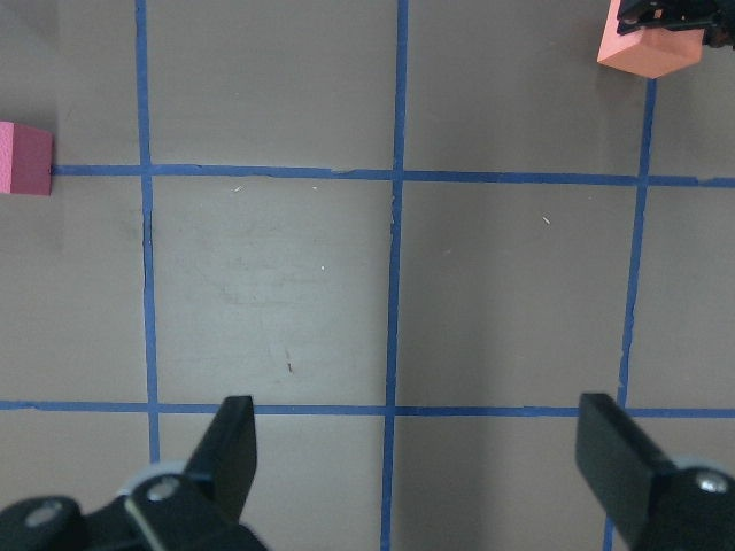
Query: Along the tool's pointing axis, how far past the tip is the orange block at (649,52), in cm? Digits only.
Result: 32.8
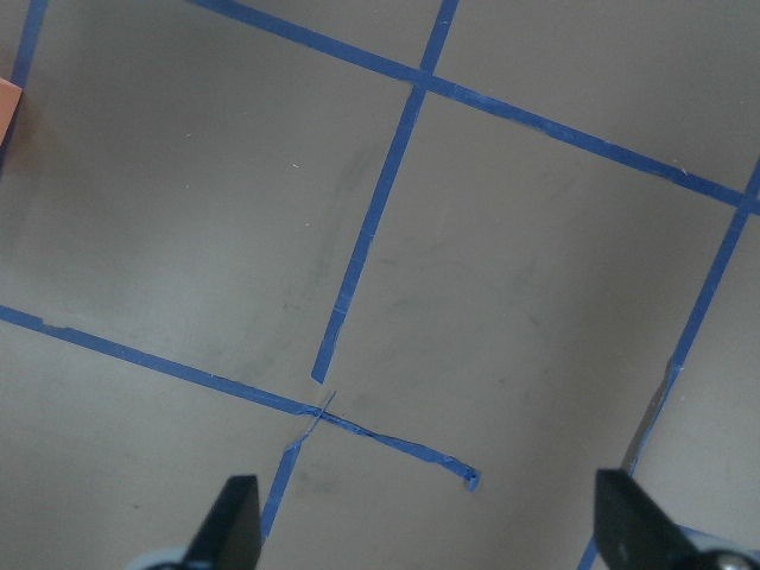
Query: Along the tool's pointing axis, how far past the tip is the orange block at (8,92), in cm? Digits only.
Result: 19.6
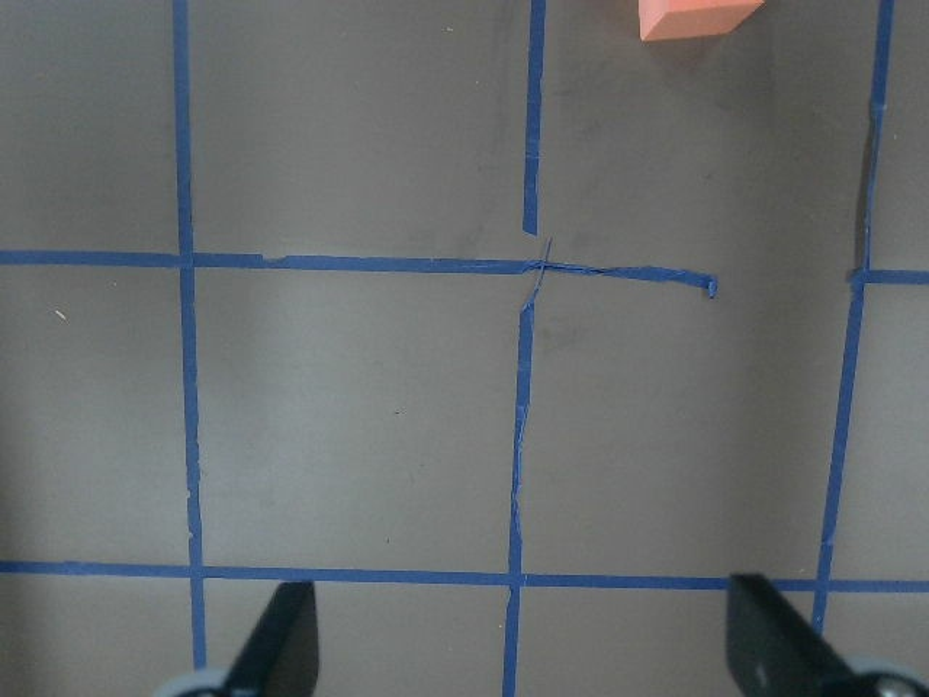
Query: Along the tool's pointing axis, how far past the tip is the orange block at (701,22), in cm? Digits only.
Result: 29.0
